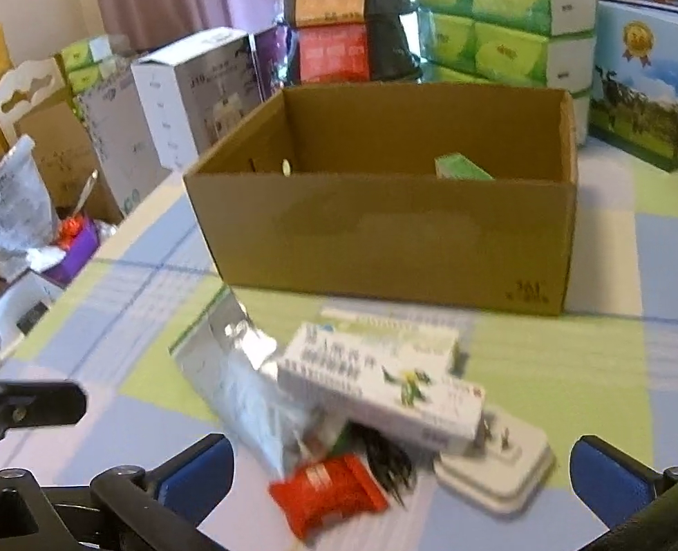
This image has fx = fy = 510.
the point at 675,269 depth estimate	17.0 in.
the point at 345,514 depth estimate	12.2 in.
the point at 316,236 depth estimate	17.5 in.
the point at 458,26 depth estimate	25.2 in.
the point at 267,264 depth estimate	19.3 in.
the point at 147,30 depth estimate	69.9 in.
